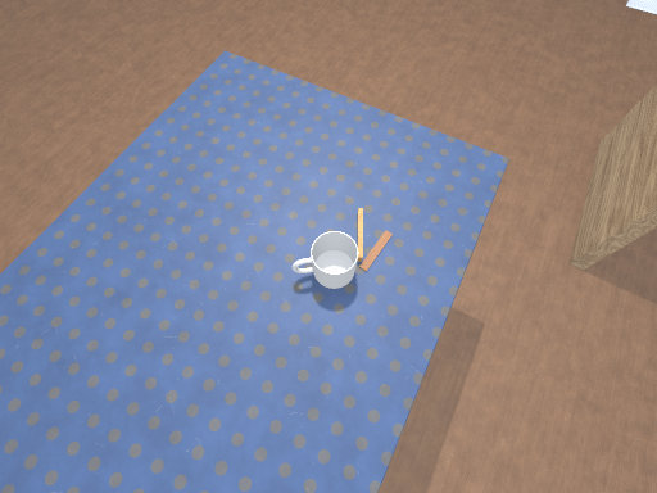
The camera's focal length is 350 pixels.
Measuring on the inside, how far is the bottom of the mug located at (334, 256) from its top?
approximately 7.7 centimetres
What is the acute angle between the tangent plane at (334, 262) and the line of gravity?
approximately 90 deg
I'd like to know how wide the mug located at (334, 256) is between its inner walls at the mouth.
approximately 8.3 centimetres
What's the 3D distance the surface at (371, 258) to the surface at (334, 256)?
approximately 7.6 centimetres
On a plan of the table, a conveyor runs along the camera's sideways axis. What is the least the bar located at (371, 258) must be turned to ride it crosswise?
approximately 35 deg
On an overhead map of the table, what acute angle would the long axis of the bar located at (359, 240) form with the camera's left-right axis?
approximately 87 deg
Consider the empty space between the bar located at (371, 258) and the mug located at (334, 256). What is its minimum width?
approximately 0.9 centimetres
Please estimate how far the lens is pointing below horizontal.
approximately 64 deg
